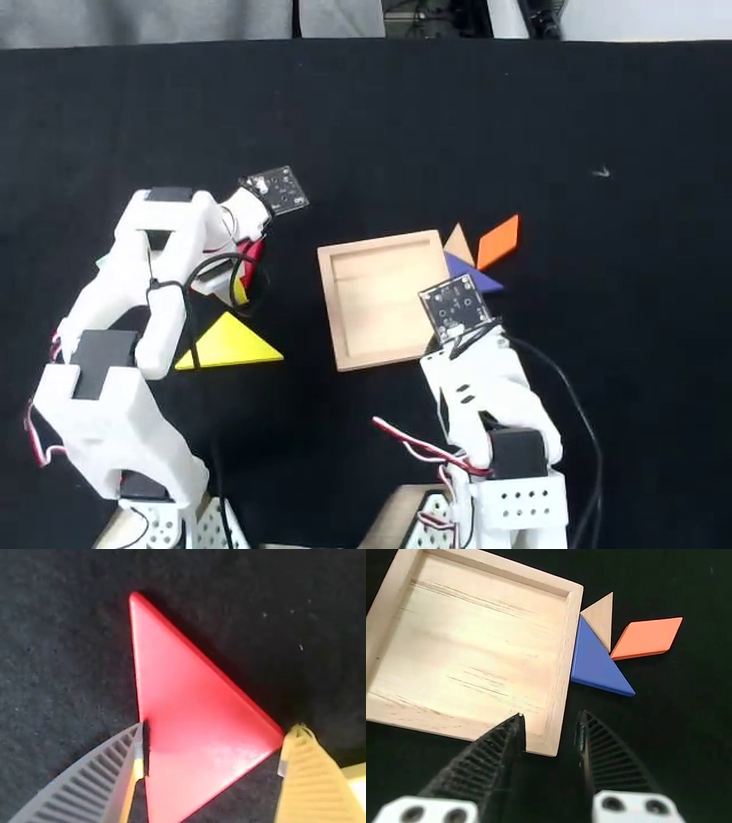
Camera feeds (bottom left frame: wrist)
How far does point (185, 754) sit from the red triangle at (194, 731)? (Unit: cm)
About 1.0 cm, straight-line.
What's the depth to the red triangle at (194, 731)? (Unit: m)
Depth: 0.123 m.
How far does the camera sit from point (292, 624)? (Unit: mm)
Its depth is about 115 mm.
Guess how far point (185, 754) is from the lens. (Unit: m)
Looks like 0.127 m.
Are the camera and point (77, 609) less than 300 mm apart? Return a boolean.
True
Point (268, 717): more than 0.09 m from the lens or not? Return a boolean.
True
